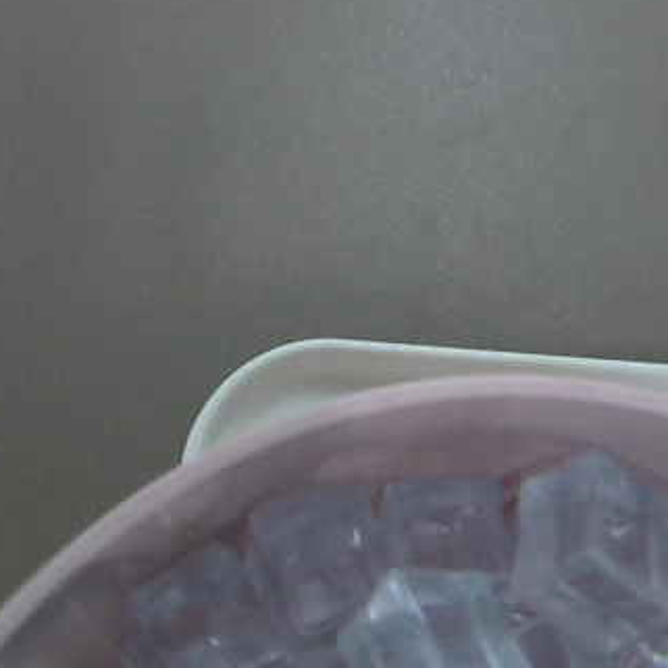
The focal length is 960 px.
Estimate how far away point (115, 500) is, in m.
0.235
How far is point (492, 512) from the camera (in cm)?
17.1
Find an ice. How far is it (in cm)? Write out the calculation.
Location: (442, 523)
Edges: (386, 526), (504, 526)
Span in the image = 504 − 386 = 118 px
True span ≈ 2.1 cm
Distance = focal length × true span / span in the image = 960 × 2.1 / 118 = 17.1 cm
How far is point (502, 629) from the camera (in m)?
0.156
